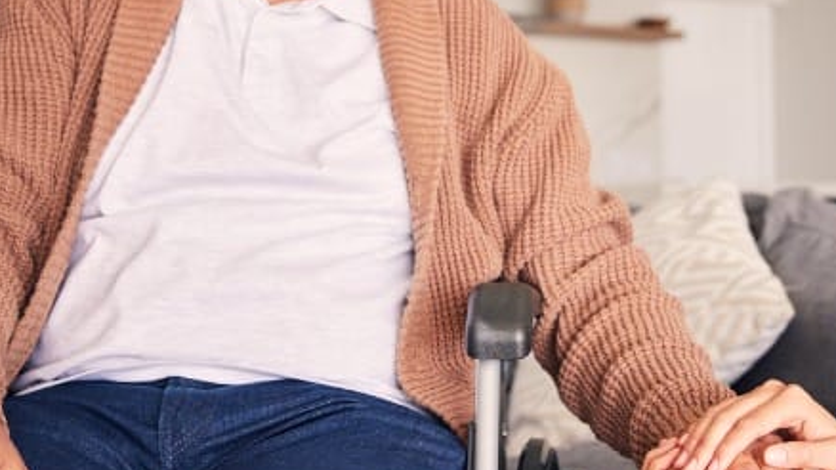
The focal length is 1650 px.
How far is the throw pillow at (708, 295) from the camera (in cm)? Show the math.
Edge pixels: (669, 189), (765, 355)
Actual span: about 29.6 cm
Span in the image = sqrt((765 - 669)^2 + (355 - 189)^2) = 192 px
Depth = focal length * actual span / span in the image = 1650 * 29.6 / 192 = 254.4 cm
